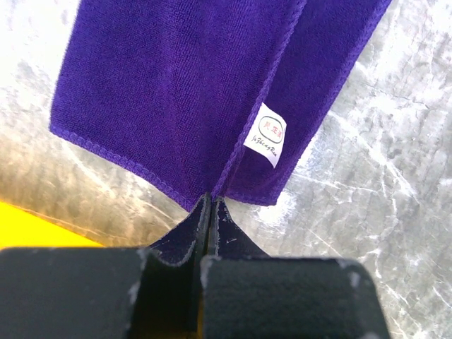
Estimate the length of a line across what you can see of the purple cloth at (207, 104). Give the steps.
Actual span ≈ 16.9 cm
Edges: (53, 104), (330, 104)
Span in pixels = 330 - 53 = 277 px
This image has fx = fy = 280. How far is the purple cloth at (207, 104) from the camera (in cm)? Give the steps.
Distance from the camera = focal length · actual span / span in pixels = 280 · 16.9 / 277 = 17.1 cm
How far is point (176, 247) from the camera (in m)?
0.081
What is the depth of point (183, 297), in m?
0.054
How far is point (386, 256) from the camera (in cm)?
19.5
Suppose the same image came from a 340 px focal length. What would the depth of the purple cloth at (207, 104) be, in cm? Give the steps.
Distance from the camera = focal length · actual span / span in pixels = 340 · 16.9 / 277 = 20.7 cm
